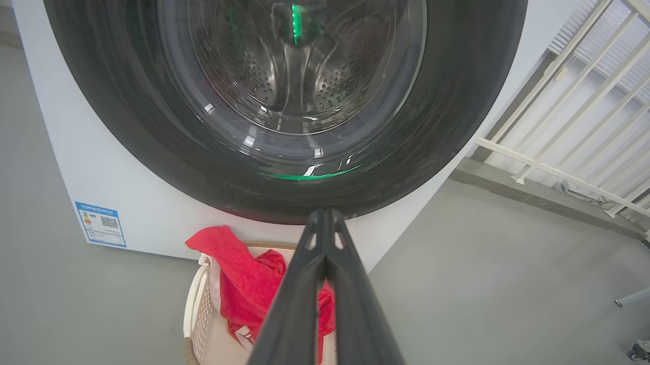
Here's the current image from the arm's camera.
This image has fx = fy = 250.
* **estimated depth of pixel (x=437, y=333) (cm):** 59
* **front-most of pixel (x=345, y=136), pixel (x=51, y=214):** pixel (x=345, y=136)
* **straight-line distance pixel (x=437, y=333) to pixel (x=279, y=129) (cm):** 62
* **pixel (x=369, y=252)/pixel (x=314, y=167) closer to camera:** pixel (x=314, y=167)
